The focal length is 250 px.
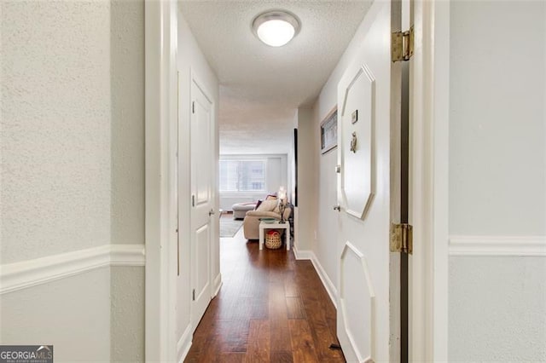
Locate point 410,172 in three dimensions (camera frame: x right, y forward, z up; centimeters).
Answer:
(51, 91, 3)

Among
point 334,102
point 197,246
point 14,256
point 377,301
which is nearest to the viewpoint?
point 14,256

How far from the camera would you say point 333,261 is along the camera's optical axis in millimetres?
2484

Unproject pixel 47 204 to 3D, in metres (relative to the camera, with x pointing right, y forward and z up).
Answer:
(-0.67, 0.74, -0.07)

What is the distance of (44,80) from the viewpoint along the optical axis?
72 cm

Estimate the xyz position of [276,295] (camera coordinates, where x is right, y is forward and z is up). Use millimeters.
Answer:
(40, 2555, -1173)

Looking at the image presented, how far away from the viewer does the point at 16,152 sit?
0.67m

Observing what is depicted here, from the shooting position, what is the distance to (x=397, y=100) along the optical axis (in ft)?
3.12

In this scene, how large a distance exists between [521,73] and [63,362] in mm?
1789

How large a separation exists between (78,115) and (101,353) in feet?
2.70

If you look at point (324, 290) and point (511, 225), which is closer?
point (511, 225)

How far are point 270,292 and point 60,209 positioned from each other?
224cm

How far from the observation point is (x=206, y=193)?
2270mm

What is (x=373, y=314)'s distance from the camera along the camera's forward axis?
3.71ft

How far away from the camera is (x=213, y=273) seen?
2527mm

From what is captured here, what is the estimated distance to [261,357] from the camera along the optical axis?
64.4 inches

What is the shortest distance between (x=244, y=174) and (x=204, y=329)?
26.8 ft

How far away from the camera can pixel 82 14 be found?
816 mm

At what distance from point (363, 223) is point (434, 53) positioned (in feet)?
2.54

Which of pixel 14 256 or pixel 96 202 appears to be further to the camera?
pixel 96 202

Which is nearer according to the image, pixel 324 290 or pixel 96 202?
pixel 96 202

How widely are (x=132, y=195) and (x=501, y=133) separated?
1.30 meters

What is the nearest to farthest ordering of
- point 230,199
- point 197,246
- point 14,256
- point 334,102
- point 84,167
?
point 14,256 → point 84,167 → point 197,246 → point 334,102 → point 230,199
